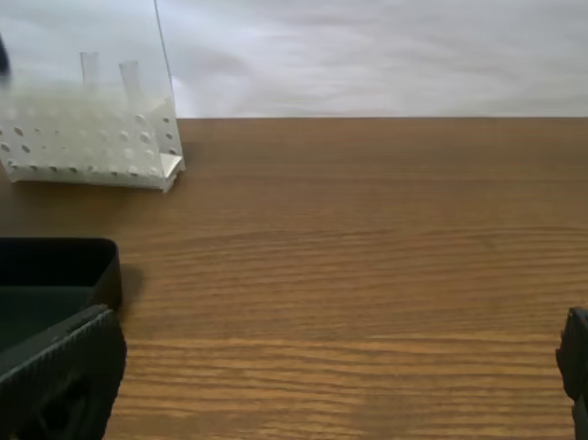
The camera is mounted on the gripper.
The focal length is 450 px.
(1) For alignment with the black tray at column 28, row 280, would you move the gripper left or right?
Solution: Left
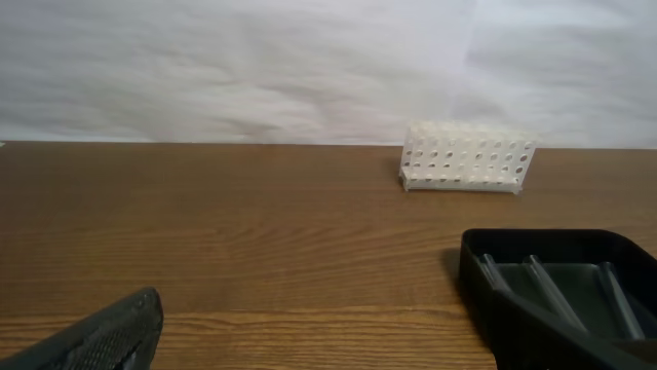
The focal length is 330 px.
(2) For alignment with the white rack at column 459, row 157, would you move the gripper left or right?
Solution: Right
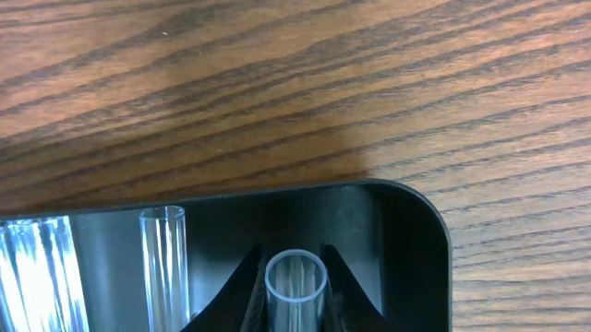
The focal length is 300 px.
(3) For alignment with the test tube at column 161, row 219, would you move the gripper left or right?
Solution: Left
